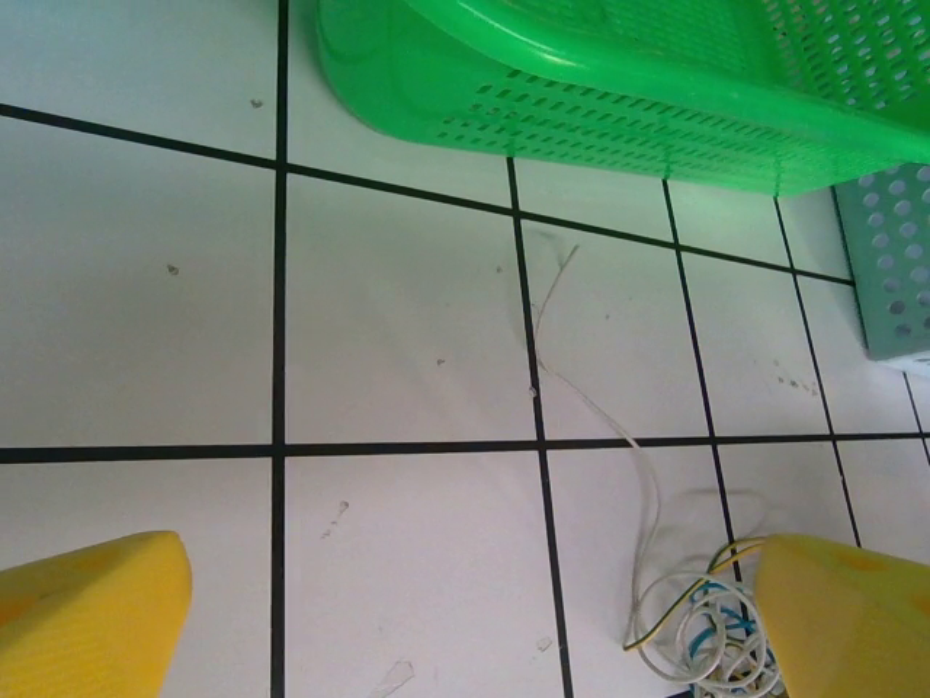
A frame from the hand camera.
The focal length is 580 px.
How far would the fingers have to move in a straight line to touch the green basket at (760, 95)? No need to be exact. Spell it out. nineteen centimetres
